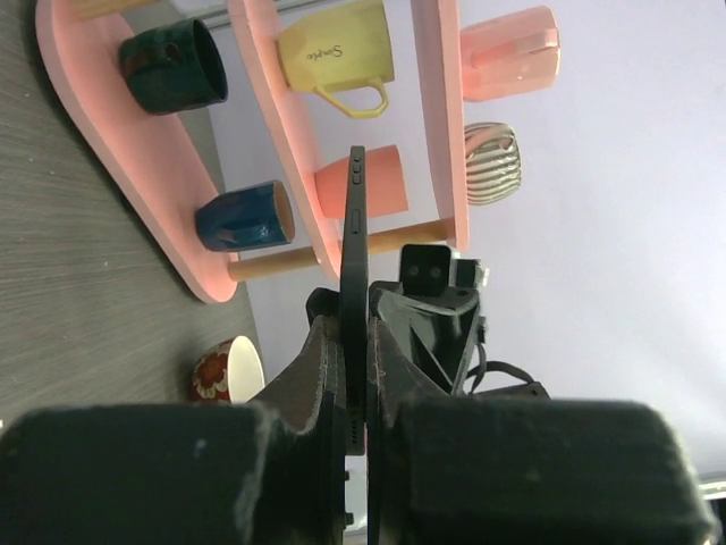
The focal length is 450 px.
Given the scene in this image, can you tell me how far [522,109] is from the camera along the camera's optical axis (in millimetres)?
785

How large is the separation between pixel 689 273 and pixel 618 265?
0.131 metres

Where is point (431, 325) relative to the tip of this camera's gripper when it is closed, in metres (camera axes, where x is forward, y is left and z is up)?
(0.107, -0.042, -0.011)

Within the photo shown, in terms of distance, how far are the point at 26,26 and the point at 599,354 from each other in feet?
3.045

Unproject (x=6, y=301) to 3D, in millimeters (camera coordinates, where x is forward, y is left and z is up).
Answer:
(306, 249, -18)

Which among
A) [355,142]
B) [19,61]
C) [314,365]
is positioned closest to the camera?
[314,365]

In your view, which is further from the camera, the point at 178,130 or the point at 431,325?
the point at 178,130

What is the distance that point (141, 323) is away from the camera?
1.502 ft

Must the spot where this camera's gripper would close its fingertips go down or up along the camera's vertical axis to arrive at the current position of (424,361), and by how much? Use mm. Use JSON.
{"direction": "down", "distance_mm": 28}

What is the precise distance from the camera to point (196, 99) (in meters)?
0.479

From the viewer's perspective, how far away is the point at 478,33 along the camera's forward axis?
460mm

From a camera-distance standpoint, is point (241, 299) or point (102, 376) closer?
point (102, 376)

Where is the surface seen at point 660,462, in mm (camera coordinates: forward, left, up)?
(32, -21, -13)

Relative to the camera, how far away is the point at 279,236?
0.549 metres

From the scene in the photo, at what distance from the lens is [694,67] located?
0.766 meters

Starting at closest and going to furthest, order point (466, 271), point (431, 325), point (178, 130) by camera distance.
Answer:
1. point (431, 325)
2. point (466, 271)
3. point (178, 130)

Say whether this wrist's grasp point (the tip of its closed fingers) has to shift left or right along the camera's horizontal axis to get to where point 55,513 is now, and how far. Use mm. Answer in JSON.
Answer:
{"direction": "left", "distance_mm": 17}

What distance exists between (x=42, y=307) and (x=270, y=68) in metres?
0.275

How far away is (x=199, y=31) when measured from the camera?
1.521 feet

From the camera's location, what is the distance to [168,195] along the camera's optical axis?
51.1 cm

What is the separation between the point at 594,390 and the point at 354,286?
2.830 feet

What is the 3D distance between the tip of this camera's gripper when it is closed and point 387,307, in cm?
5.3

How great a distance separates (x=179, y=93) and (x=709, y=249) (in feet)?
2.951

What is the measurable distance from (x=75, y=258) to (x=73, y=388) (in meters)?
0.111

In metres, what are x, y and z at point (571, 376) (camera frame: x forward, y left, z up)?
(0.831, -0.388, -0.190)

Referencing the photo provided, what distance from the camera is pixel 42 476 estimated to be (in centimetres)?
3.1

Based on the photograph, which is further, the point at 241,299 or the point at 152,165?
the point at 241,299
